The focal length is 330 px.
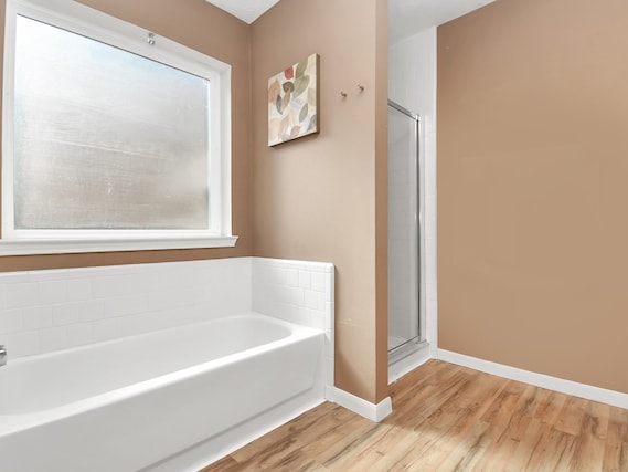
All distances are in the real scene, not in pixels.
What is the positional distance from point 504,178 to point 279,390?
2050 millimetres

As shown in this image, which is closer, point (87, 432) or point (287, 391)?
point (87, 432)

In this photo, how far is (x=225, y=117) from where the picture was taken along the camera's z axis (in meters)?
2.45

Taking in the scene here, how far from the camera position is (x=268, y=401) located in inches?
66.8

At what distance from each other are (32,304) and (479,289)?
9.18 ft

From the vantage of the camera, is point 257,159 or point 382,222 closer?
point 382,222

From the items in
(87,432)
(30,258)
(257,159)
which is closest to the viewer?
(87,432)

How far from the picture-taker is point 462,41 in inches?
102

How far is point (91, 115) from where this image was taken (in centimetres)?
188

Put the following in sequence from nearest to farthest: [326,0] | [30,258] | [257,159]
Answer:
[30,258] < [326,0] < [257,159]

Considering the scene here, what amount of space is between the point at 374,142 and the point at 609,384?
1.98m

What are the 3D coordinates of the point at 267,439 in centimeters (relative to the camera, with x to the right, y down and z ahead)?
(-23, 101, 163)

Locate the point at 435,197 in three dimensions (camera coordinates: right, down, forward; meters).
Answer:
(0.98, -0.31, 2.74)

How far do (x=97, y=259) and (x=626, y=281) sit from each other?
9.88 ft

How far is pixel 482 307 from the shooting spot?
2514mm

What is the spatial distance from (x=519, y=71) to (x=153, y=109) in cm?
249

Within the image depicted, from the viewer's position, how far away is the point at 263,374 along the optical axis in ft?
5.46

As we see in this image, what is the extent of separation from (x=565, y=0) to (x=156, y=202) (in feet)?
9.55

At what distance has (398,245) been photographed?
2.73 m

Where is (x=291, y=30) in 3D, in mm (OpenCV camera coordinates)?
(-152, -1374, 2214)

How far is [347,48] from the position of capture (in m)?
1.92

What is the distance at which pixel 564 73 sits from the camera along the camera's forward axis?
217 centimetres

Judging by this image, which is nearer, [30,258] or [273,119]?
[30,258]
